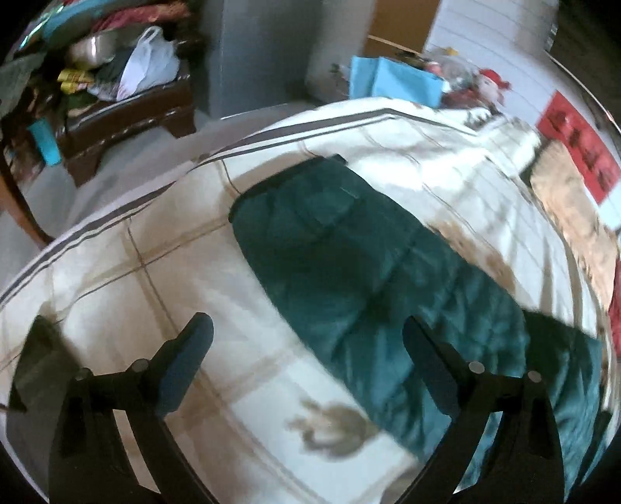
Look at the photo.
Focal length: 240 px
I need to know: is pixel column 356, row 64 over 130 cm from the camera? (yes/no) no
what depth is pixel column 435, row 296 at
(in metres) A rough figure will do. about 0.13 m
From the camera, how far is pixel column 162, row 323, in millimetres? about 118 mm
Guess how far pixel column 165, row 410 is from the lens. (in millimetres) about 57 mm
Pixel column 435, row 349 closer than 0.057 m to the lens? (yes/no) no
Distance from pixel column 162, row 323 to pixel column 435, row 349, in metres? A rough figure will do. about 0.14 m
